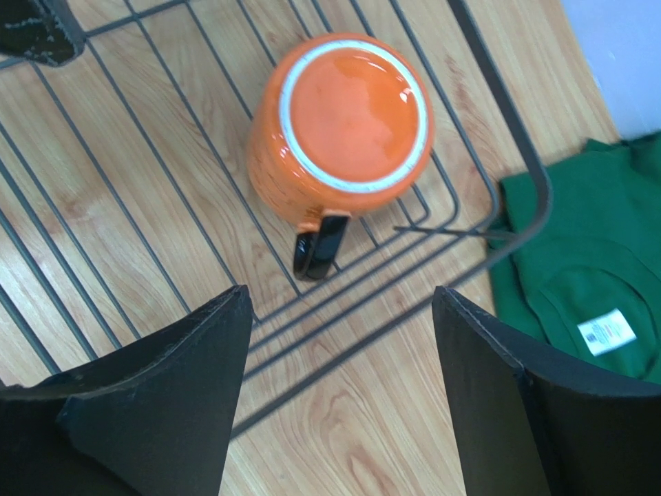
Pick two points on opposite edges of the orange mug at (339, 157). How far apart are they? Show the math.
Real size ≈ 7.5 cm
Endpoints: (265, 86), (387, 203)
Size in pixels = √((387 - 265)² + (203 - 86)²) = 169 px
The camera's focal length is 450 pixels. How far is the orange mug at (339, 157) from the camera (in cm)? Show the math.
Distance from the camera = focal length · real size / size in pixels = 450 · 7.5 / 169 = 20.0 cm
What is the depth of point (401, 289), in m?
0.325
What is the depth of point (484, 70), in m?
0.225
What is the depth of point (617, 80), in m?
0.373
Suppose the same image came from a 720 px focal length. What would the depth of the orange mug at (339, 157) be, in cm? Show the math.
Distance from the camera = focal length · real size / size in pixels = 720 · 7.5 / 169 = 32.0 cm
